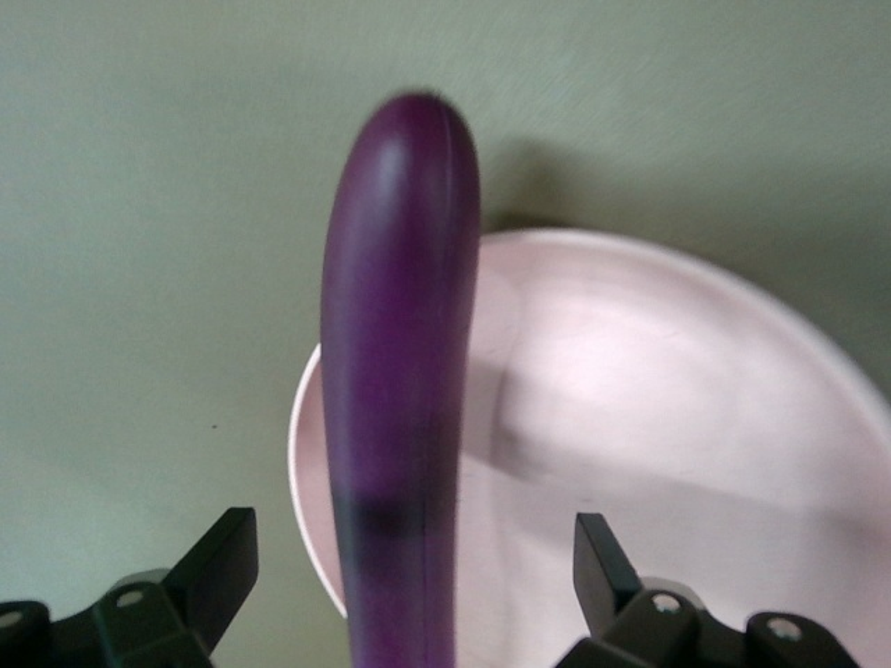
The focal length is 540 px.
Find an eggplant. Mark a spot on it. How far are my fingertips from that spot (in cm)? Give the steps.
Where the fingertips would meet: pixel (416, 543), depth ≈ 16.4 cm
Eggplant: pixel (397, 404), depth ≈ 12.9 cm
Forward = object depth − fingertip depth = 12.9 − 16.4 = -3.5 cm
Right of the fingertips ≈ -0.2 cm
Down from the fingertips ≈ -4.7 cm
Distance = √(forward² + right² + down²) = √((-3.5)² + (-0.2)² + (-4.7)²) = 5.9 cm
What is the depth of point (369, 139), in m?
0.113
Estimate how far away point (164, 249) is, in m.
0.235
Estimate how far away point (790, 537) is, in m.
0.160
